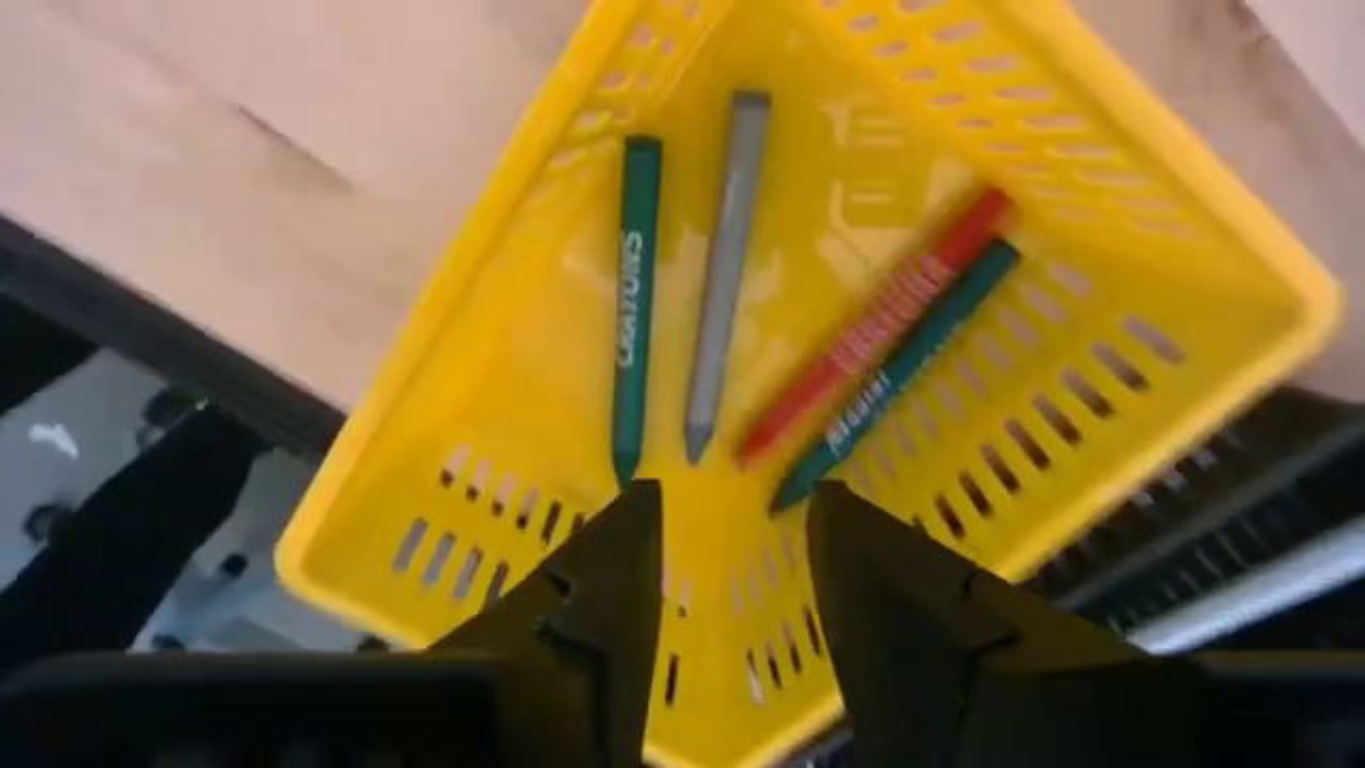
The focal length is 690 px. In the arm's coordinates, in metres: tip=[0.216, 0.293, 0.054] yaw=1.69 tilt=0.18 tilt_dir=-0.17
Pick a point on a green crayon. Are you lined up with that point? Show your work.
Green crayon: pixel (950, 312)
Spot straight below the gripper: (735, 338)
Offset right in the image ≈ 0.048 m
Offset up in the image ≈ 0.007 m
Image right, in the arm's axes = (cos(yaw), sin(yaw)) = (cos(1.69), sin(1.69)) = (-0.119, 0.993)
Image up, in the arm's axes = (-sin(yaw), cos(yaw)) = (-0.993, -0.119)
Move = offset right × image right + offset up × image up = 0.048 × (-0.119, 0.993) + 0.007 × (-0.993, -0.119) = (-0.013, 0.047) m
Target = tip + move = (0.216, 0.293) + (-0.013, 0.047) = (0.203, 0.340) m
Distance to move = √((-0.013)² + 0.047²) = 0.049 m
Lined up (within 0.02 m)? 0.049 ≥ 0.02, so no
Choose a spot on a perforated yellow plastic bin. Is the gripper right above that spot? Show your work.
Perforated yellow plastic bin: pixel (1163, 306)
Spot straight below the gripper: (735, 338)
Offset right in the image ≈ 0.073 m
Offset up in the image ≈ 0.022 m
Image right, in the arm's axes = (cos(yaw), sin(yaw)) = (cos(1.69), sin(1.69)) = (-0.119, 0.993)
Image up, in the arm's axes = (-sin(yaw), cos(yaw)) = (-0.993, -0.119)
Move = offset right × image right + offset up × image up = 0.073 × (-0.119, 0.993) + 0.022 × (-0.993, -0.119) = (-0.031, 0.070) m
Target = tip + move = (0.216, 0.293) + (-0.031, 0.070) = (0.185, 0.363) m
Distance to move = √((-0.031)² + 0.070²) = 0.077 m
Lined up (within 0.02 m)? 0.077 ≥ 0.02, so no
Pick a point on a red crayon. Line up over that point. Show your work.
Red crayon: pixel (922, 276)
Spot straight below the gripper: (735, 338)
Offset right in the image ≈ 0.040 m
Offset up in the image ≈ 0.015 m
Image right, in the arm's axes = (cos(yaw), sin(yaw)) = (cos(1.69), sin(1.69)) = (-0.119, 0.993)
Image up, in the arm's axes = (-sin(yaw), cos(yaw)) = (-0.993, -0.119)
Move = offset right × image right + offset up × image up = 0.040 × (-0.119, 0.993) + 0.015 × (-0.993, -0.119) = (-0.020, 0.038) m
Target = tip + move = (0.216, 0.293) + (-0.020, 0.038) = (0.196, 0.331) m
Distance to move = √((-0.020)² + 0.038²) = 0.043 m
Lined up before moving (within 0.02 m)? 0.043 ≥ 0.02, so no
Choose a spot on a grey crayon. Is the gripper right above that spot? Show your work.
Grey crayon: pixel (751, 107)
Spot straight below the gripper: (735, 338)
Offset right in the image ≈ 0.001 m
Offset up in the image ≈ 0.050 m
Image right, in the arm's axes = (cos(yaw), sin(yaw)) = (cos(1.69), sin(1.69)) = (-0.119, 0.993)
Image up, in the arm's axes = (-sin(yaw), cos(yaw)) = (-0.993, -0.119)
Move = offset right × image right + offset up × image up = 0.001 × (-0.119, 0.993) + 0.050 × (-0.993, -0.119) = (-0.050, -0.005) m
Target = tip + move = (0.216, 0.293) + (-0.050, -0.005) = (0.166, 0.288) m
Distance to move = √((-0.050)² + (-0.005)²) = 0.050 m
Lined up (within 0.02 m)? 0.050 ≥ 0.02, so no
